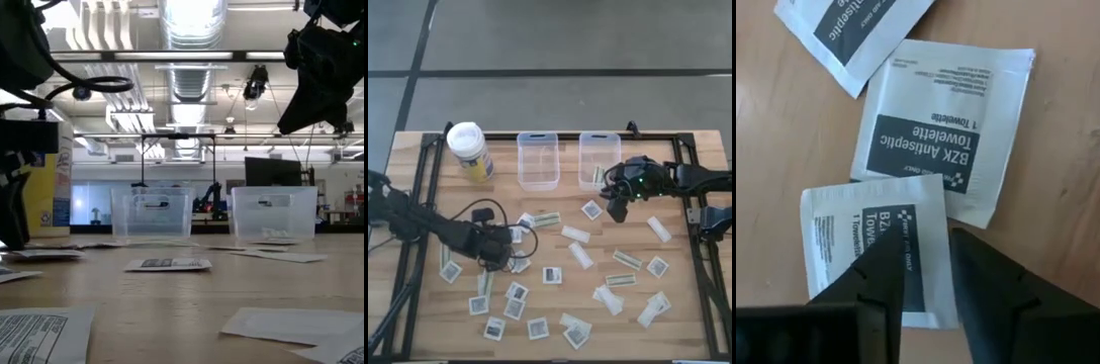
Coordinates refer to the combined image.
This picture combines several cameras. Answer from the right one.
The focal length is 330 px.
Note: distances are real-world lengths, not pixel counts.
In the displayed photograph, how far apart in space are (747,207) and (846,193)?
0.05 m

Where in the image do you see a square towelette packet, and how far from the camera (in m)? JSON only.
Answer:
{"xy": [840, 226], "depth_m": 0.103}

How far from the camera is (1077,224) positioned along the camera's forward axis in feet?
0.29

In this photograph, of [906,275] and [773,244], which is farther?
[773,244]

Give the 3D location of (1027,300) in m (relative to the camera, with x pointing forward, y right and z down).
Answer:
(0.062, 0.021, 0.022)

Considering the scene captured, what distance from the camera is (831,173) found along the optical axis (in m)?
0.11

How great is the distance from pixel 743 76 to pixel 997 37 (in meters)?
0.09

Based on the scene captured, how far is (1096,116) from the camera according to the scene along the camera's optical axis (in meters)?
0.09

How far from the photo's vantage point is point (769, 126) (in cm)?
12.0

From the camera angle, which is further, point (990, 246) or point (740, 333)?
point (990, 246)

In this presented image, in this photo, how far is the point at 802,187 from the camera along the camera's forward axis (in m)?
0.12

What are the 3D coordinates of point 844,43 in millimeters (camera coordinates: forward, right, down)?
(108, -25, -46)

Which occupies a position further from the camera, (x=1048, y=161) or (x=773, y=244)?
(x=773, y=244)

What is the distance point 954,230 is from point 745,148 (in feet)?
0.28

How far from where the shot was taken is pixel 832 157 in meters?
0.11

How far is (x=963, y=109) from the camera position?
0.319 feet

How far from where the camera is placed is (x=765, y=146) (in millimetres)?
120
